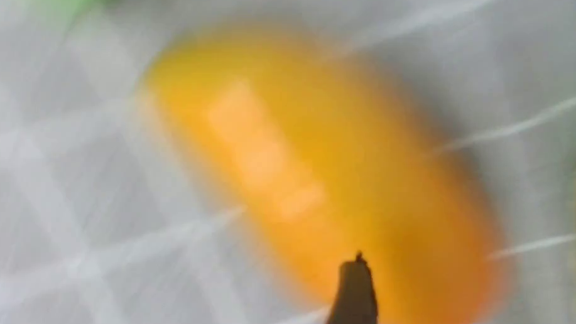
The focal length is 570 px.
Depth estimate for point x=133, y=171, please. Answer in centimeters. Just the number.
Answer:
20.1
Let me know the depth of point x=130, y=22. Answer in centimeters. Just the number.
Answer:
19.6
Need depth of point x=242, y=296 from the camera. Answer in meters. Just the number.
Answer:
0.216
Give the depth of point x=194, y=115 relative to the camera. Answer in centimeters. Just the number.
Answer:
17.2
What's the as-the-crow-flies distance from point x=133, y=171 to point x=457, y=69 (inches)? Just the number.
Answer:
5.0
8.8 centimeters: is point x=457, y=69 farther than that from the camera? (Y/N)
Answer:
Y
